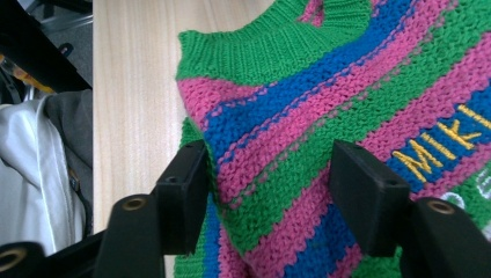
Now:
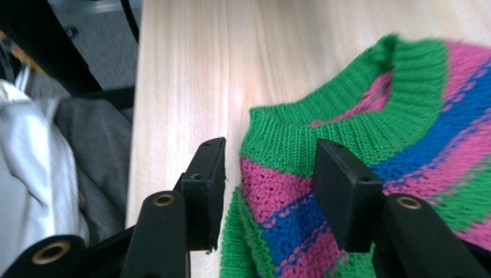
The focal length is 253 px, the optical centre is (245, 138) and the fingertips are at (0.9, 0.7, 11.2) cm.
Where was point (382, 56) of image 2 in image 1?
out of view
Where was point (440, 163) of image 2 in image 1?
[368, 61]
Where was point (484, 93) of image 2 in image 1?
out of view
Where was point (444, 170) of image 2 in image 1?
[371, 66]
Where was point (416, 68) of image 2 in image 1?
out of view
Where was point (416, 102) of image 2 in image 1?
[349, 13]
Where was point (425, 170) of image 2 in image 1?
[352, 67]
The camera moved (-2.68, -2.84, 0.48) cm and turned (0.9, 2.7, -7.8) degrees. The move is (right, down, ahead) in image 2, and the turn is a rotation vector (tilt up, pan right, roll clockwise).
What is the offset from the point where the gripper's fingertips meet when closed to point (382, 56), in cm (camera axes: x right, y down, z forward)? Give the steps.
Match in image 1: out of view, so can't triangulate
Estimated depth ~ 12.3 cm
Right of the camera ~ 6.8 cm
Down from the camera ~ -4.1 cm
Offset = (right, down, depth) - fingertips = (6.8, -4.1, 12.3) - (0.9, 0.7, 11.2) = (5.9, -4.8, 1.1) cm
Between the fingers? no
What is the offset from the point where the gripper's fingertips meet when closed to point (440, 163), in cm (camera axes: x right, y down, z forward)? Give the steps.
Match in image 1: (368, 61)
Lens distortion: small
Without the rotation = (368, 61) rotated by (-0.9, -2.7, 7.8) degrees = (362, 83)
Parallax in y = 83 - 163 = -80 px
Pixels from centre = 83 - 138 = -55 px
Depth = (focal length * move down - pixels from centre * move ahead) / parallax = (253 * (-2.84) - (-55) * 0.48) / (-80) = (-718.52 - (-26.4)) / (-80) = -692.12 / (-80) = 8.7 cm
Right of the camera = (x - centre x) * depth / focal length = (440 - 245) * 8.7 / 253 = 6.7 cm
Down from the camera = (y - centre y) * depth / focal length = (163 - 138) * 8.7 / 253 = 0.9 cm
Offset = (right, down, depth) - fingertips = (6.7, 0.9, 8.7) - (0.9, 0.7, 11.2) = (5.8, 0.2, -2.5) cm
Between the fingers? no
